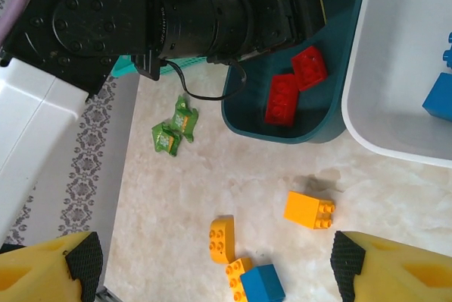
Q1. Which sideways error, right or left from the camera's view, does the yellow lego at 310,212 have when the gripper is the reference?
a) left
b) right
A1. b)

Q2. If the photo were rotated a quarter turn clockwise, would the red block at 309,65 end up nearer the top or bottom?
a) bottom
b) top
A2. a)

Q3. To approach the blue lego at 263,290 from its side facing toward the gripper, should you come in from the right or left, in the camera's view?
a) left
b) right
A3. a)

